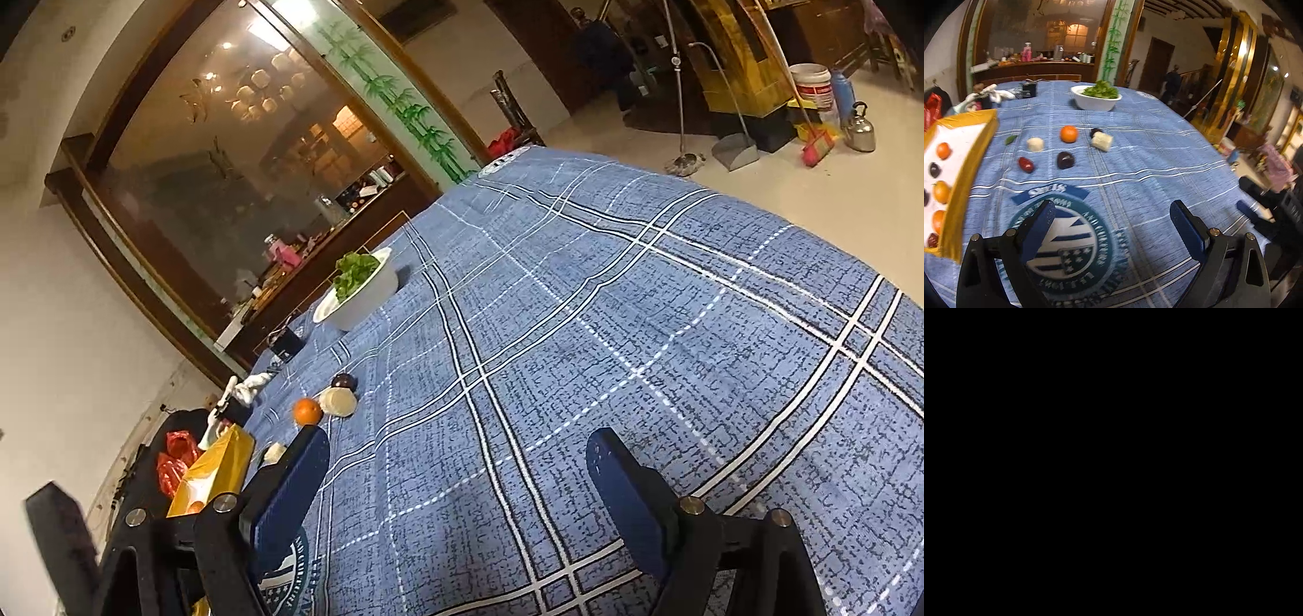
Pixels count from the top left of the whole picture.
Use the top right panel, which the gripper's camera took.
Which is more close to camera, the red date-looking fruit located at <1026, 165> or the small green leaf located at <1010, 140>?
The red date-looking fruit.
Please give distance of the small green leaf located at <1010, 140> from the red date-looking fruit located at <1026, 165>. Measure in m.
0.100 m.
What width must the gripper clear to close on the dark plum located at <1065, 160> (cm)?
2.8 cm.
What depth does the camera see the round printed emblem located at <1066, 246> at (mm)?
126 mm.
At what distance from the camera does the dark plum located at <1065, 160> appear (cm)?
20.5 cm.
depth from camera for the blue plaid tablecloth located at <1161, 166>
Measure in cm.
26.6 cm.
